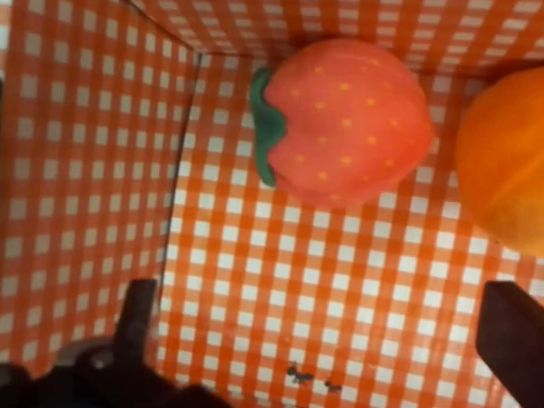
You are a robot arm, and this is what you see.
Q: From this vantage point, how far off is point column 405, row 113, in cm? Return JSON.
A: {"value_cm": 19.3}
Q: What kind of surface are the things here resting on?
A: They are resting on an orange-red and white checkered surface with raised sides in the same pattern.
Q: Could you work out the distance between the green-leafed strawberry seen at column 348, row 124 and point column 146, row 294, in cm? Return JSON.
A: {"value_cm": 8.6}
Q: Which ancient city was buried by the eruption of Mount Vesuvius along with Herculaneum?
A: Pompeii was buried by the eruption in 79 AD.
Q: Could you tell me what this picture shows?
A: A soft toy strawberry and a round orange object sit on a gingham-patterned surface, with dark gripper fingers at the edges.
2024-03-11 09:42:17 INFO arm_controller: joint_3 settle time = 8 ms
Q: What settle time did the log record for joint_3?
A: 8 ms
Q: As seen in the photo, which lies farther from the camera: point column 326, row 235 or point column 76, row 116? Return JSON.
A: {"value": "point column 326, row 235"}
Q: How far does the camera sit from the green-leafed strawberry seen at column 348, row 124, in cm? Return JSON.
A: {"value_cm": 19.0}
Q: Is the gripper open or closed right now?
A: It is open.
